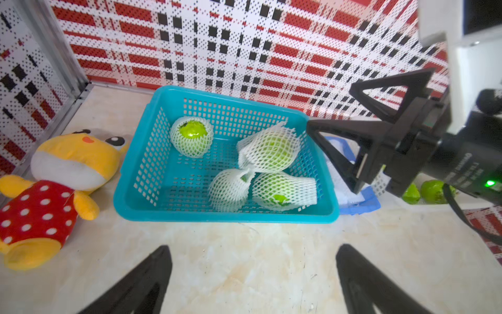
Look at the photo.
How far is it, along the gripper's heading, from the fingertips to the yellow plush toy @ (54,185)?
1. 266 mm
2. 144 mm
2
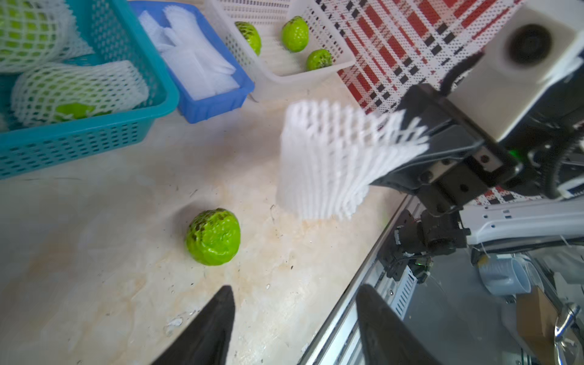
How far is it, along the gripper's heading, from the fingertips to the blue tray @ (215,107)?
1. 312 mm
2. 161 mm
1
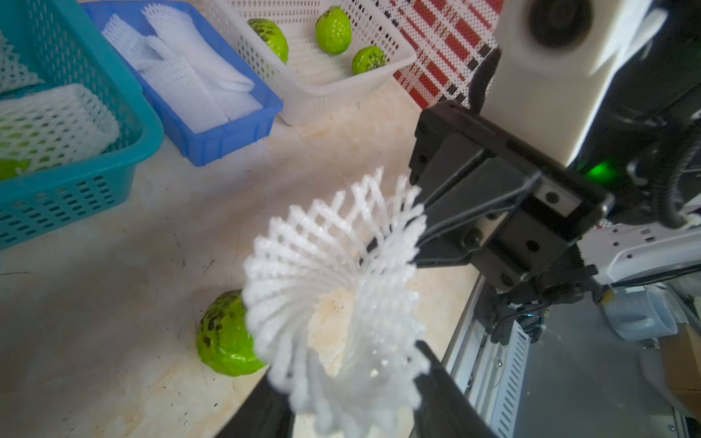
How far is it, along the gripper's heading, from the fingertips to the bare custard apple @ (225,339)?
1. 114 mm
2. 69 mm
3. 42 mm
2
